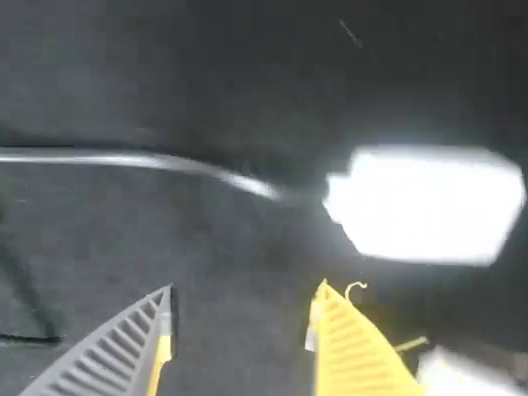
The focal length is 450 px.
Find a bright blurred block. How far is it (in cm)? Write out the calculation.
Location: (425, 204)
Edges: (324, 200), (522, 208)
Span in the image = sqrt((522 - 324)**2 + (208 - 200)**2) = 198 px
Actual span ~ 7.3 cm
Distance from the camera = focal length * actual span / span in the image = 450 * 7.3 / 198 = 16.6 cm
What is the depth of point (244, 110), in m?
0.142
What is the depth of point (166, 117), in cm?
14.1
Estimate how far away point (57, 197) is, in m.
0.150
